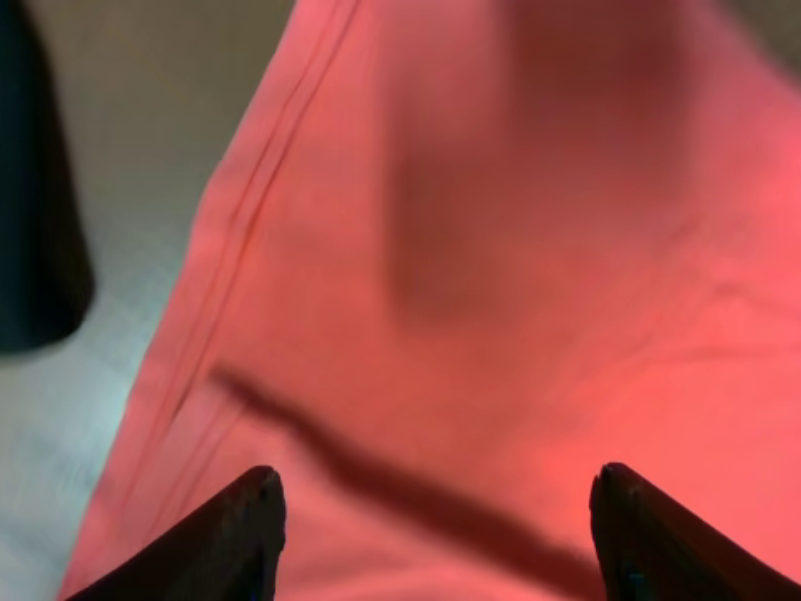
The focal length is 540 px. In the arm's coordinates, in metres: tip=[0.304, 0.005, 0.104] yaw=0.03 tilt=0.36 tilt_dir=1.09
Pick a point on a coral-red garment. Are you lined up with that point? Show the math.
Coral-red garment: at (559, 259)
Spot straight below the gripper: (381, 346)
Offset right in the image ~ 0.070 m
Offset up in the image ~ 0.034 m
Image right, in the arm's axes = (cos(yaw), sin(yaw)) = (cos(0.03), sin(0.03)) = (1.000, 0.030)
Image up, in the arm's axes = (-sin(yaw), cos(yaw)) = (-0.030, 1.000)
Move = offset right * image right + offset up * image up = 0.070 * (1.000, 0.030) + 0.034 * (-0.030, 1.000) = (0.069, 0.036) m
New position = tip + move = (0.304, 0.005) + (0.069, 0.036) = (0.373, 0.041) m
Length of the move = sqrt(0.069**2 + 0.036**2) = 0.078 m
Lined up (within 0.02 m)? 0.078 >= 0.02, so no
